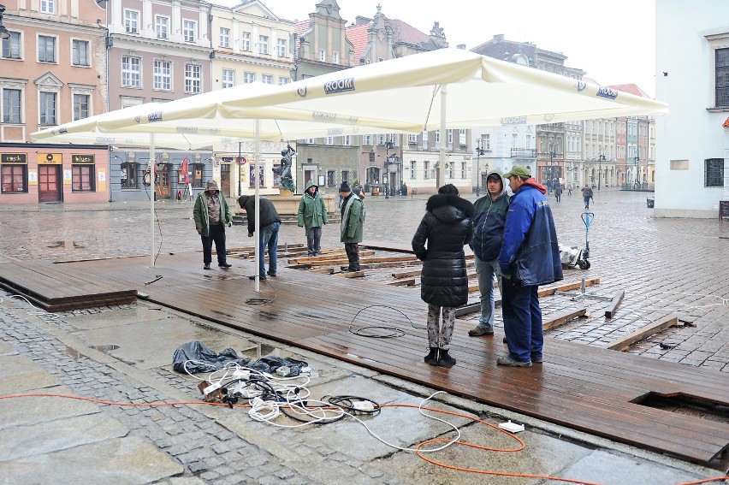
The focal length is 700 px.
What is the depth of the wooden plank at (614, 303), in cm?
956.2
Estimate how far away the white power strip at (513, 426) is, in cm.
491.8
